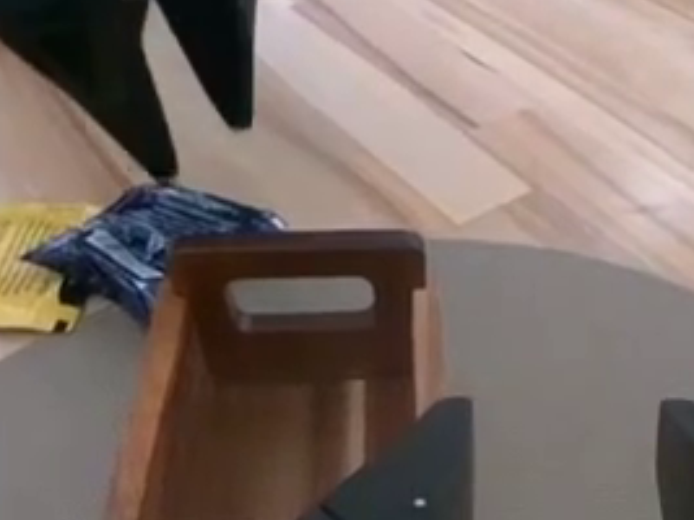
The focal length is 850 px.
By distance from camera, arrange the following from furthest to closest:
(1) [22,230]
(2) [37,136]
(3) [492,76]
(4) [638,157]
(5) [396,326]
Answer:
(3) [492,76]
(2) [37,136]
(4) [638,157]
(1) [22,230]
(5) [396,326]

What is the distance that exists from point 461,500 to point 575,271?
244mm

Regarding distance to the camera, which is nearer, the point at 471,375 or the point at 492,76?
the point at 471,375

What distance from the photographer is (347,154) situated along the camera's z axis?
1.250 ft

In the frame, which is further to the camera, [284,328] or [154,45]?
[154,45]

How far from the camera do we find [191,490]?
0.23m

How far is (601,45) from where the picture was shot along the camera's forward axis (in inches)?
17.64

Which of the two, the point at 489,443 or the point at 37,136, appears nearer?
the point at 489,443

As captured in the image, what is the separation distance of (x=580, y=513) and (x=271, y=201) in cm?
18.3

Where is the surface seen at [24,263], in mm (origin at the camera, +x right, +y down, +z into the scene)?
(-113, 2, 328)

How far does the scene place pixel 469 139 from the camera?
15.21 inches

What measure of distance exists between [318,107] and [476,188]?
9.5 centimetres

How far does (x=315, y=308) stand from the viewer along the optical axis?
0.26 m

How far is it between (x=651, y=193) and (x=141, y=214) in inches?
8.11

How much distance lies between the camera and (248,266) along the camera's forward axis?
23.6 centimetres

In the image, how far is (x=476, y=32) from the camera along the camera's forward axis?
46.3 centimetres

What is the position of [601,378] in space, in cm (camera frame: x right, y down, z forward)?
(8.7, 4.0, 27.7)

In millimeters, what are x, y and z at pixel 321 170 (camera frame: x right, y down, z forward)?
(-9, -38, 373)

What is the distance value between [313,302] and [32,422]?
3.78 inches

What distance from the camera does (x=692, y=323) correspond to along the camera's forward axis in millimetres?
292

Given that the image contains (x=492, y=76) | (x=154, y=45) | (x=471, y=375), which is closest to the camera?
(x=471, y=375)

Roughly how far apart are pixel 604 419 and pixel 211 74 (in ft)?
0.72

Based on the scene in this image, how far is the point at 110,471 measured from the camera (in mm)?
262
